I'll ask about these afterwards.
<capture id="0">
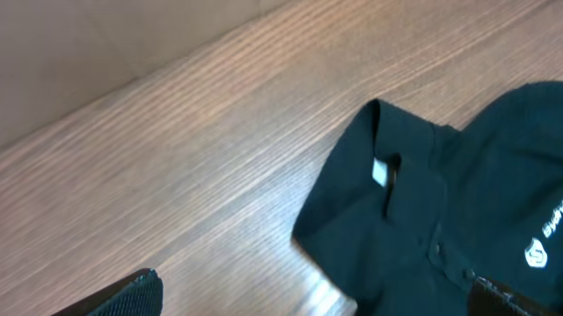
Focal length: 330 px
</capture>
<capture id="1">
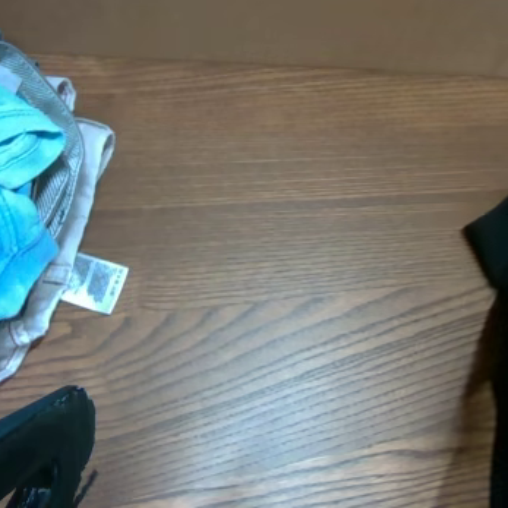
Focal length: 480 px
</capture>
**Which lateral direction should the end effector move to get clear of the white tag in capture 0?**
left

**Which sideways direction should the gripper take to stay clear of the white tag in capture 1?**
right

